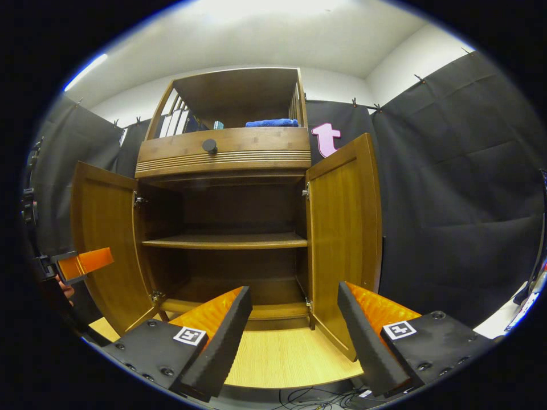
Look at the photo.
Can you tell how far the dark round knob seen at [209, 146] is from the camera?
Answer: 0.455 meters
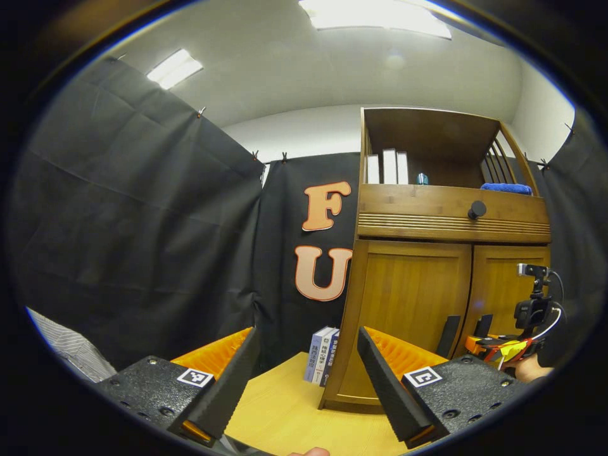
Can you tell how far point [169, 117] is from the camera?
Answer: 0.695 meters
